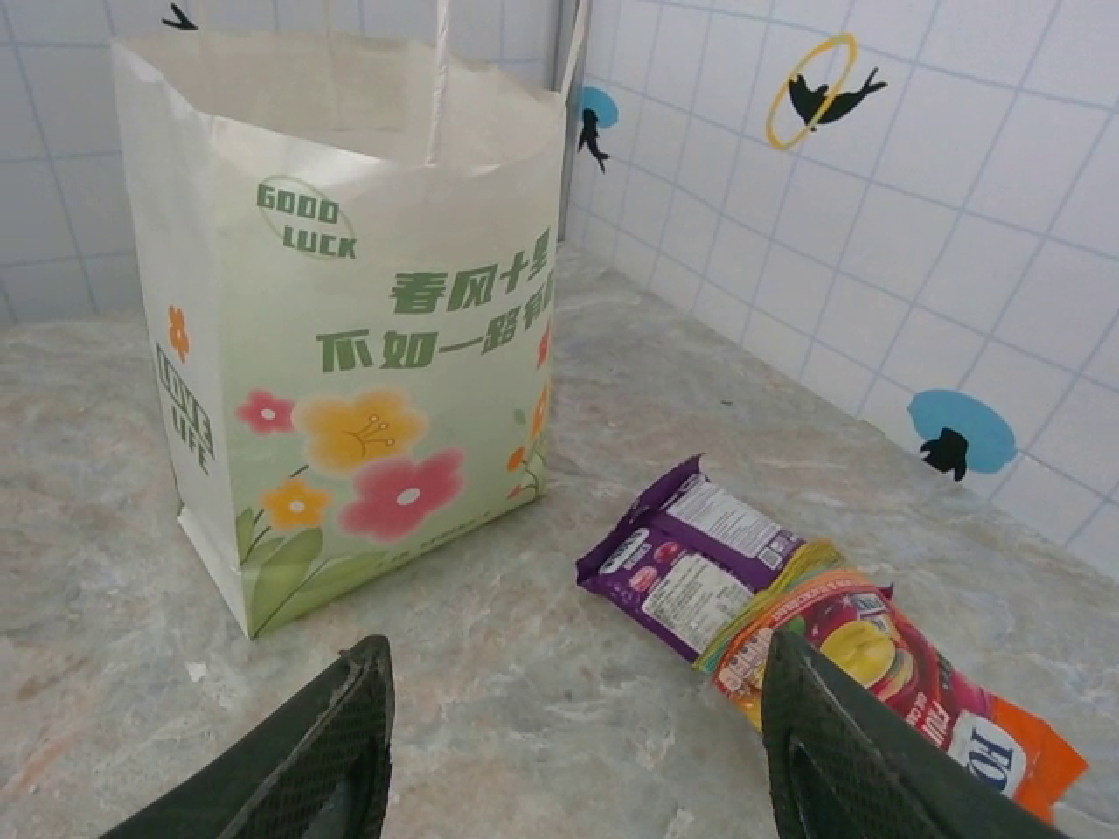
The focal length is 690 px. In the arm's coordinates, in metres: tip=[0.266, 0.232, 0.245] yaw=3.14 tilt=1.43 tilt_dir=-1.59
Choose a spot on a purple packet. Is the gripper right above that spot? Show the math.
Purple packet: at (688, 563)
Spot straight below the gripper: below the image
Error right in the image ≈ 0.088 m
Error up in the image ≈ 0.227 m
Image right, in the arm's axes = (cos(yaw), sin(yaw)) = (cos(3.14), sin(3.14)) = (-1.000, 0.002)
Image up, in the arm's axes = (-sin(yaw), cos(yaw)) = (-0.002, -1.000)
Move = error right · image right + error up · image up = 0.088 · (-1.000, 0.002) + 0.227 · (-0.002, -1.000) = (-0.088, -0.227) m
New position = tip + move = (0.266, 0.232) + (-0.088, -0.227) = (0.178, 0.005) m
Distance to move = √((-0.088)² + (-0.227)²) = 0.243 m
Lined up (within 0.02 m)? 0.243 ≥ 0.02, so no
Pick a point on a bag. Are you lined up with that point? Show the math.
Bag: at (352, 352)
Spot straight below the gripper: below the image
Error right in the image ≈ -0.082 m
Error up in the image ≈ 0.177 m
Image right, in the arm's axes = (cos(yaw), sin(yaw)) = (cos(3.14), sin(3.14)) = (-1.000, 0.002)
Image up, in the arm's axes = (-sin(yaw), cos(yaw)) = (-0.002, -1.000)
Move = error right · image right + error up · image up = -0.082 · (-1.000, 0.002) + 0.177 · (-0.002, -1.000) = (0.082, -0.177) m
New position = tip + move = (0.266, 0.232) + (0.082, -0.177) = (0.348, 0.055) m
Distance to move = √(0.082² + (-0.177)²) = 0.195 m
Lined up (within 0.02 m)? 0.195 ≥ 0.02, so no
